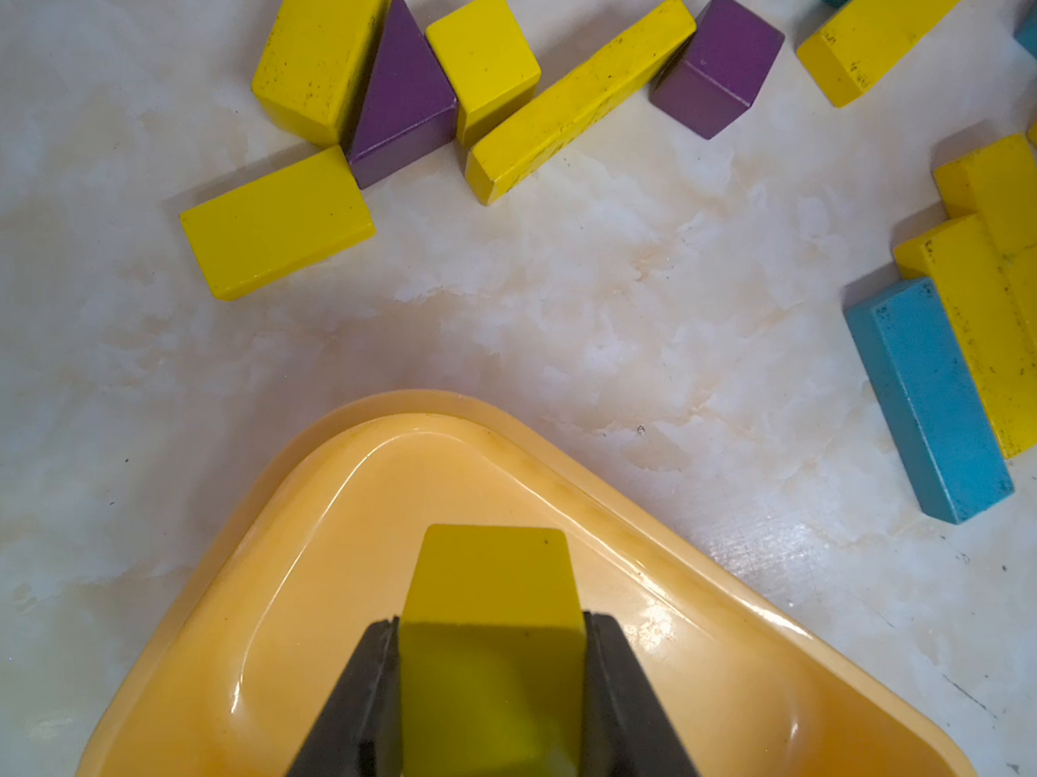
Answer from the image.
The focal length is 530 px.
If the robot kept only the right half of the image, would the purple cube at pixel (707, 88) still be visible? Format: JSON
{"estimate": "yes"}

Would pushing the purple cube at pixel (707, 88) to the left, as seen from the camera, move it toward the yellow cube at pixel (493, 622)? Format: JSON
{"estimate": "yes"}

Suppose the yellow block at pixel (848, 55) was accidentally set down in the yellow cube at pixel (493, 622)'s spot. To return it, should it go left or right in this view? Format: JSON
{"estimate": "right"}

If the yellow block at pixel (848, 55) and the yellow cube at pixel (493, 622) swapped places, would the yellow block at pixel (848, 55) look bigger to the camera afterward? Format: JSON
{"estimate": "yes"}

Suppose the lens faces south horizontally: is the yellow block at pixel (848, 55) more to the west or east of the image centre? Format: JSON
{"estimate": "west"}

Suppose you skip the yellow block at pixel (848, 55) except when it is farther from the camera than the yellow cube at pixel (493, 622). Do you skip the yellow block at pixel (848, 55)? Format: JSON
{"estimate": "no"}

